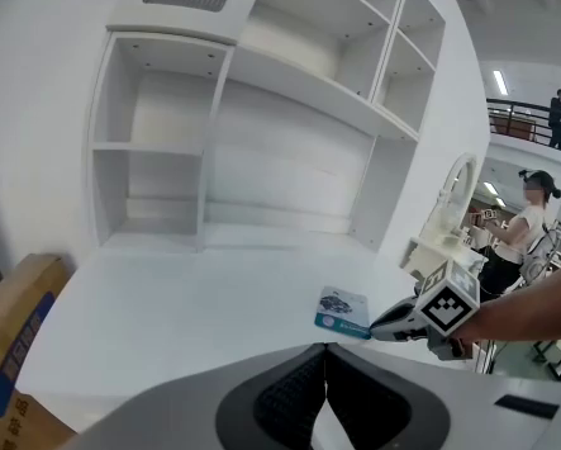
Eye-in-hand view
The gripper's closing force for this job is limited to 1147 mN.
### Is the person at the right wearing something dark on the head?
Yes, that is correct.

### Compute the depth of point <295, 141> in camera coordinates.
28.8 inches

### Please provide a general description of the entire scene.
The photo shows a white desk with built-in shelves, on which a flat printed packet lies near another gripper bearing black-and-white markers. A cardboard box stands at the left, and a person is visible in the background at the right. The dark jaws of the camera's own gripper appear at the bottom edge.

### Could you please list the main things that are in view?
In view are a white desk with shelves, a flat printed packet, a cardboard box, grippers, a marker cube, an oval mirror and a person in the background.

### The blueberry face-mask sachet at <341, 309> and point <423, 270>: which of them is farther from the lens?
Point <423, 270>

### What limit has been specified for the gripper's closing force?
The closing force is limited to 1147 mN.

